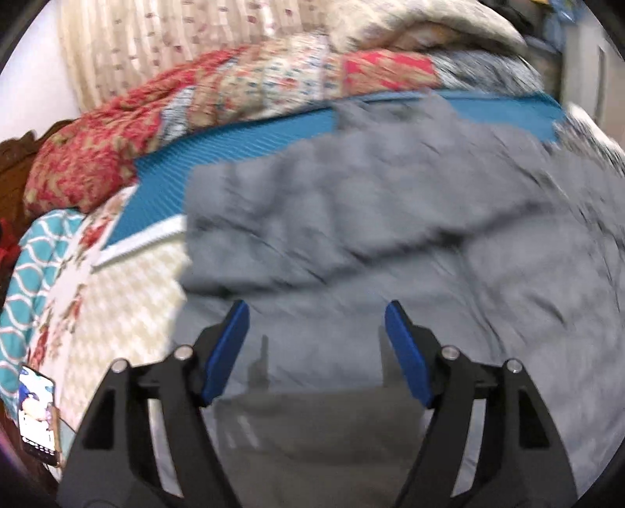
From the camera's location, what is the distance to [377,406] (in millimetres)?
116

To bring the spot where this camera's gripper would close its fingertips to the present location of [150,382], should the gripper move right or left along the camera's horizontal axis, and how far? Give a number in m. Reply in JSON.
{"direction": "left", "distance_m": 0.056}

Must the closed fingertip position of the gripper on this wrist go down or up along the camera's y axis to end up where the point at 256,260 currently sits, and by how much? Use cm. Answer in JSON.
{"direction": "up", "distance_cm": 2.6}

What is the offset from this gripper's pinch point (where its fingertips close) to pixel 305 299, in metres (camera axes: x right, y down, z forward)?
(-0.008, 0.001, 0.041)

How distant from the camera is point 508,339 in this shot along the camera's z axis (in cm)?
11.5

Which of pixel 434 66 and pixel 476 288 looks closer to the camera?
pixel 476 288

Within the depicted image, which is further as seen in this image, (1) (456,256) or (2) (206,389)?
(1) (456,256)

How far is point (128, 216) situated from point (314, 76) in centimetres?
49.3

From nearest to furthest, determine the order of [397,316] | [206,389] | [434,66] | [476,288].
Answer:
[206,389], [397,316], [476,288], [434,66]

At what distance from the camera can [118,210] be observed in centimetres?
42.6

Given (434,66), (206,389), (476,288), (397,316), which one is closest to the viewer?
(206,389)

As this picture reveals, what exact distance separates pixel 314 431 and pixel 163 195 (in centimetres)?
44.3

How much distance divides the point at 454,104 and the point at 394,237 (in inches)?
18.93

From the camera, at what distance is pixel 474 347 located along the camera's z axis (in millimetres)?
122

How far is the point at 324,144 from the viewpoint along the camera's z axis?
0.21 m

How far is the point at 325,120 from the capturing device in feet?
1.40

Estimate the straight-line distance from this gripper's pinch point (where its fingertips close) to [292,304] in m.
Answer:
0.04

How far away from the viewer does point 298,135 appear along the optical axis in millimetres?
401

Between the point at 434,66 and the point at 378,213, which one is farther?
the point at 434,66

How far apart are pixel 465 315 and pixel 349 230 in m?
0.10

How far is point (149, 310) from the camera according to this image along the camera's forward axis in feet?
0.67

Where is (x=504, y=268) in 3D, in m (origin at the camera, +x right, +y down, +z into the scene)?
(0.144, 0.015, 0.143)

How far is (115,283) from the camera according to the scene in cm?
25.5

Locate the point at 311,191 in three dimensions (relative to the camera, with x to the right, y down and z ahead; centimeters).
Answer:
(-0.4, -4.5, 18.4)

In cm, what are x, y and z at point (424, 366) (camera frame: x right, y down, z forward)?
(3.7, 4.0, 6.9)

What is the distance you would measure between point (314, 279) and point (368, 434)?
110 millimetres

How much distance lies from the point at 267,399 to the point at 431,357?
0.358ft
